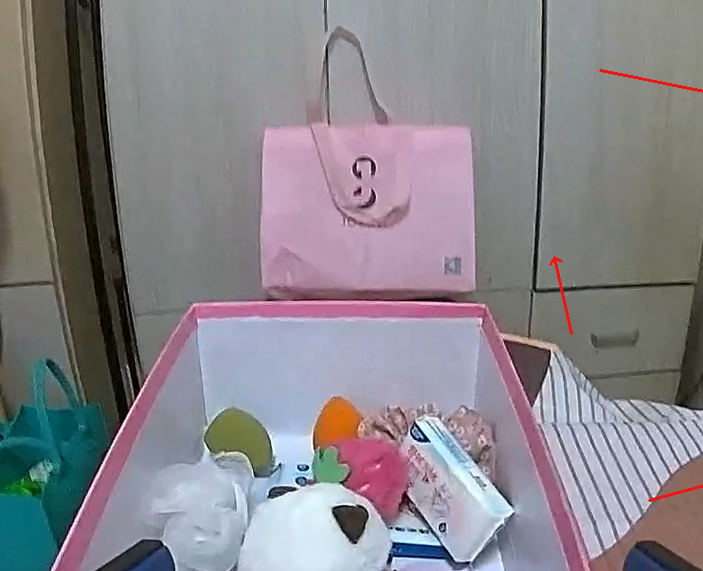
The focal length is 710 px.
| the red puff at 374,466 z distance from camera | 39 cm |
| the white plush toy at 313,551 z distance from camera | 31 cm |
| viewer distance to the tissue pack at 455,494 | 38 cm |
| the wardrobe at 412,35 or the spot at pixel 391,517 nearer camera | the spot at pixel 391,517 |
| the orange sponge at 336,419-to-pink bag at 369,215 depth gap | 59 cm |
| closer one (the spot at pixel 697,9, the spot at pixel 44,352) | the spot at pixel 697,9 |
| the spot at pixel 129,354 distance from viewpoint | 130 cm |
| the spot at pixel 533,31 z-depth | 110 cm |
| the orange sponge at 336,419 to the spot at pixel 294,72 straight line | 76 cm |
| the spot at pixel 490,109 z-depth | 114 cm |
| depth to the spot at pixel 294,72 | 109 cm |
